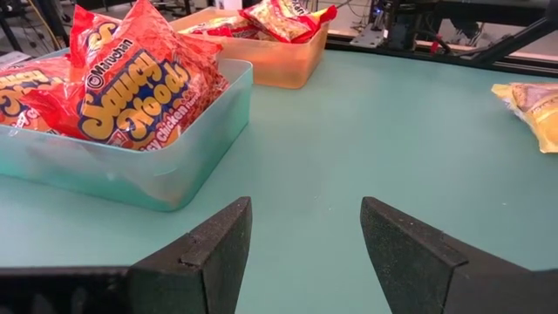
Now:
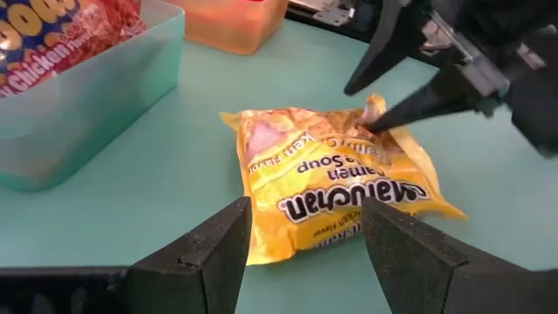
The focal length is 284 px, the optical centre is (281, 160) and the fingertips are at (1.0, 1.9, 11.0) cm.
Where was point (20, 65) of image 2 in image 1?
[161, 124]
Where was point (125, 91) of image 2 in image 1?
[219, 132]
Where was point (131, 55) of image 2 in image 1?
[223, 105]
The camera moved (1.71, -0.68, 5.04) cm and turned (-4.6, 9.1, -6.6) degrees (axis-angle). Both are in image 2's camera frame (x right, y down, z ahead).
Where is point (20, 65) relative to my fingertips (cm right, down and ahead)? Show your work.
In image 1: (161, 124)
Lens distortion: small
Without the rotation = (161, 124) rotated by (4.6, -9.1, 6.6) degrees = (108, 79)
Parallax in x = 108 − 20 = 88 px
Pixels from centre = 108 − 281 = -173 px
Depth = (focal length × move right − pixels from centre × move ahead) / parallax = (284 × 1.71 − (-173) × 5.04) / 88 = (485.64 − (-871.92)) / 88 = 1357.56 / 88 = 15.4 cm
Right of the camera ≈ -14.3 cm
Down from the camera ≈ -5.2 cm
From the fingertips = (right, down, depth) − fingertips = (-14.3, -5.2, 15.4) − (1.0, 1.9, 11.0) = (-15.3, -7.1, 4.4) cm
Would closing now pinch that exact spot? no
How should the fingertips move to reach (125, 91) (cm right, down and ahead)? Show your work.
In image 1: (219, 132)
Lens distortion: small
Without the rotation = (219, 132) rotated by (4.6, -9.1, 6.6) degrees = (174, 97)
Parallax in x = 174 − 125 = 49 px
Pixels from centre = 174 − 281 = -107 px
Depth = (focal length × move right − pixels from centre × move ahead) / parallax = (284 × 1.71 − (-107) × 5.04) / 49 = (485.64 − (-539.28)) / 49 = 1024.92 / 49 = 20.9 cm
Right of the camera = (x − centre x) × depth / focal length = (125 − 281) × 20.9 / 284 = -11.5 cm
Down from the camera = (y − centre y) × depth / focal length = (91 − 160) × 20.9 / 284 = -5.1 cm
From the fingertips = (right, down, depth) − fingertips = (-11.5, -5.1, 20.9) − (1.0, 1.9, 11.0) = (-12.5, -7.0, 9.9) cm
Would closing now pinch that exact spot? no
